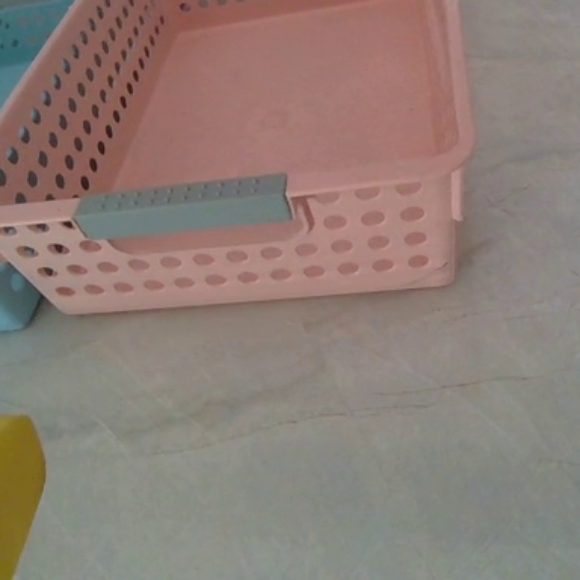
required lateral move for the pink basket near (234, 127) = left
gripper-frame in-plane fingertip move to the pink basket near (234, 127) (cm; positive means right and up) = [-6.0, -4.0]
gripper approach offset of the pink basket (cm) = 28.9
